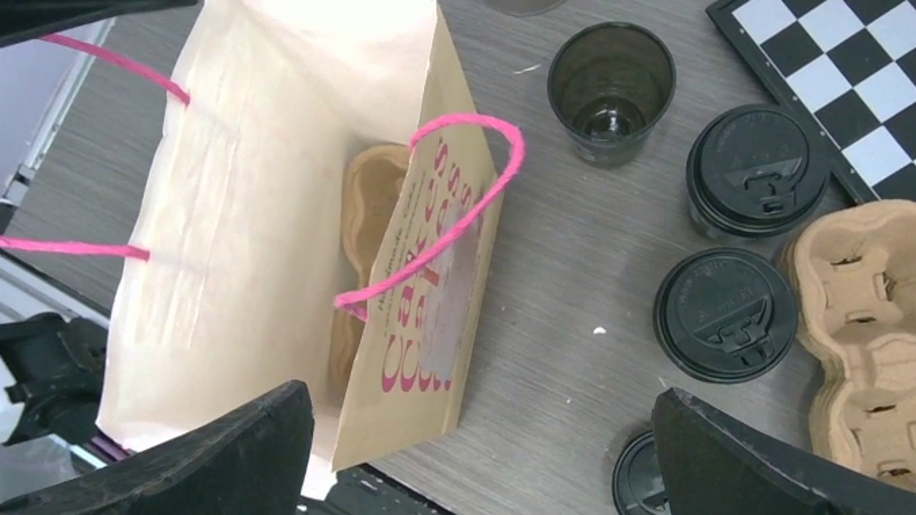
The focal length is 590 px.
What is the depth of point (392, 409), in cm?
30.9
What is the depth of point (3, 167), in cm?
64.4
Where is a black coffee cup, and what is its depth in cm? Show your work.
Location: (756, 159)
Edges: (752, 107), (764, 236)
Apparent size = sqrt((764 - 752)^2 + (236 - 107)^2) = 130 px
Real size ≈ 8.6 cm
Distance = focal length * real size / apparent size = 590 * 8.6 / 130 = 39.0 cm
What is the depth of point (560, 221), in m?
0.503
